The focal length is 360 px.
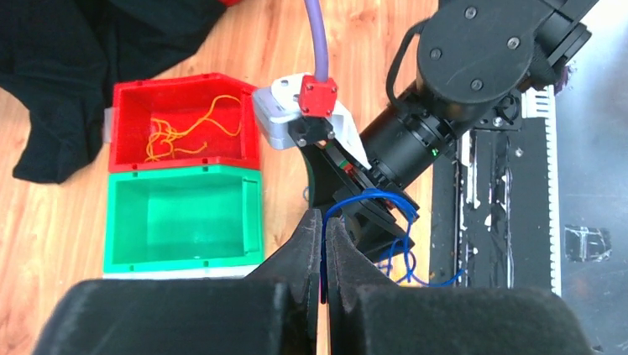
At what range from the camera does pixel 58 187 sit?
21.15 inches

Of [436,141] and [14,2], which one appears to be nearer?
[436,141]

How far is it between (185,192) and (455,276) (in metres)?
0.386

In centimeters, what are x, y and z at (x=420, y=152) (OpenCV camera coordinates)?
(7.7, -1.8, 26.1)

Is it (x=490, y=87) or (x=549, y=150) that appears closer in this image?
(x=490, y=87)

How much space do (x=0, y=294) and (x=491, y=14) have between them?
66.9 centimetres

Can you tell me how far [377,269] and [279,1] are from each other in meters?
0.571

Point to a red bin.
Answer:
[215, 152]

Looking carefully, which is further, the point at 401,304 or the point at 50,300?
the point at 50,300

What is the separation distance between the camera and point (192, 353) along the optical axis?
0.030 meters

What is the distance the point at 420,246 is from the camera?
47.8 cm

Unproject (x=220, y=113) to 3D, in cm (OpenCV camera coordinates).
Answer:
(-13.6, -9.3, 53.2)

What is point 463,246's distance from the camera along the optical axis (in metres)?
0.475

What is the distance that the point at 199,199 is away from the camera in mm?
513

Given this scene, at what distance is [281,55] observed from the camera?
55.0 centimetres

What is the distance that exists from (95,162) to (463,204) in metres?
0.530

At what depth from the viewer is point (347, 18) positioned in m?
0.553

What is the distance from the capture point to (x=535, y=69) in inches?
9.56
